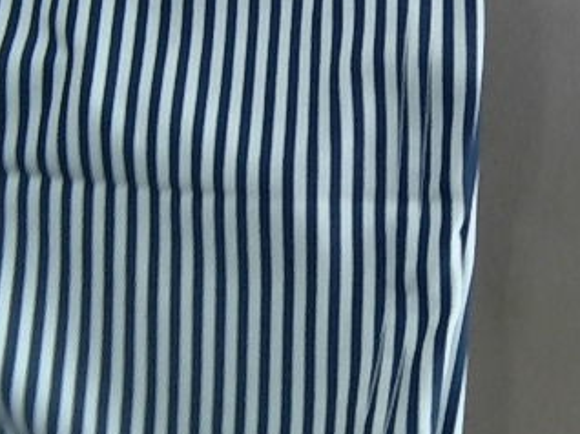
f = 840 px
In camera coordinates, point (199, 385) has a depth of 24.9cm.
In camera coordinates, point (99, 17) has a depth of 25.7cm.
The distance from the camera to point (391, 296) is 24.0cm.
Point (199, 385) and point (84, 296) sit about 4.3cm from each other.
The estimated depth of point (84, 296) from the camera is 25.6cm.
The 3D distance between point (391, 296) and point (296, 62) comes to 7.4cm.
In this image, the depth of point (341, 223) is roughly 24.2cm.
